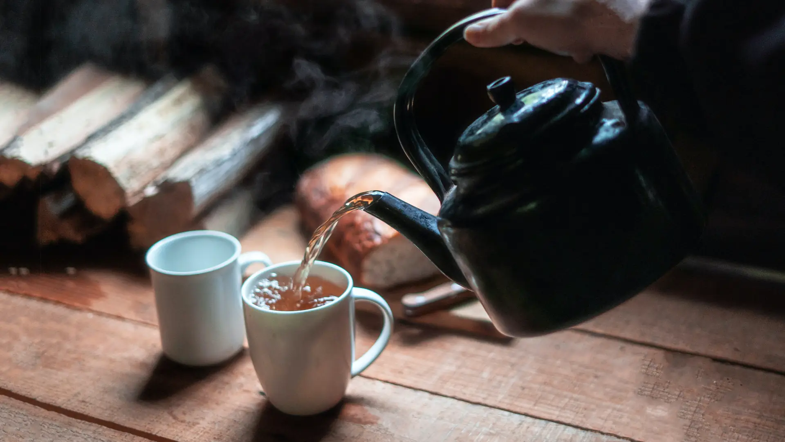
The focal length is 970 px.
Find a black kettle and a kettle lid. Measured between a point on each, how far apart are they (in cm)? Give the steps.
Black kettle: at (547, 197), depth ≈ 61.4 cm
Kettle lid: at (528, 123), depth ≈ 62.5 cm
Offset across the image ≈ 4.9 cm
Depth offset = 62.5 − 61.4 = 1.1 cm
Distance = √(offset across the image² + depth offset²) = √(4.9² + 1.1²) = 5.0 cm
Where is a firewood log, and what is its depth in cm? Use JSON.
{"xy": [145, 145], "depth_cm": 106.4}
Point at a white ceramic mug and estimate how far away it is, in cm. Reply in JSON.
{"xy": [308, 343], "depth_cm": 77.9}
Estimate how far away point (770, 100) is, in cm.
68.5
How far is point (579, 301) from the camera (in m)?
0.63
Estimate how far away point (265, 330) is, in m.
0.78
